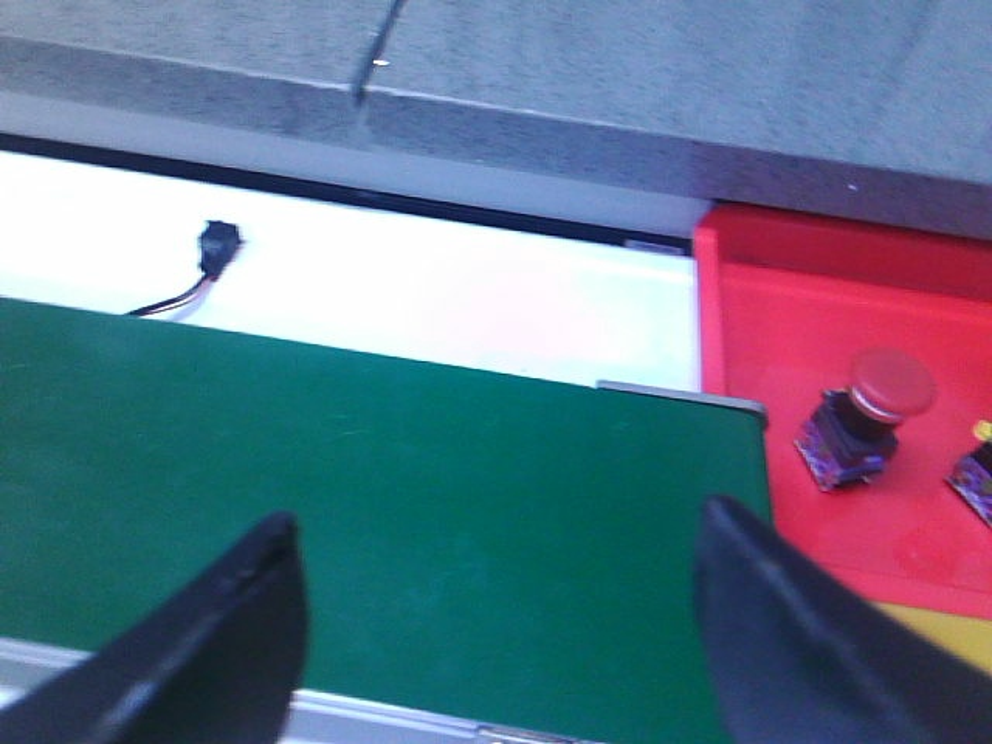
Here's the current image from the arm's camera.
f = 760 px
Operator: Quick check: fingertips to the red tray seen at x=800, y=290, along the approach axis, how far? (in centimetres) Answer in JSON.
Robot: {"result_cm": 35.7}
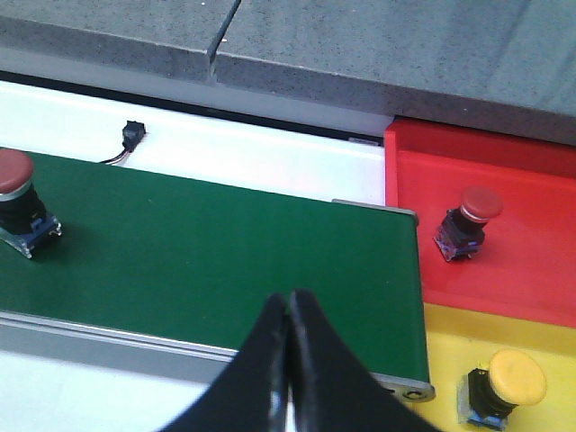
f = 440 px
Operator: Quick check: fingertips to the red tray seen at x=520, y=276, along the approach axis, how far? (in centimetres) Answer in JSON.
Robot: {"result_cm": 27.8}
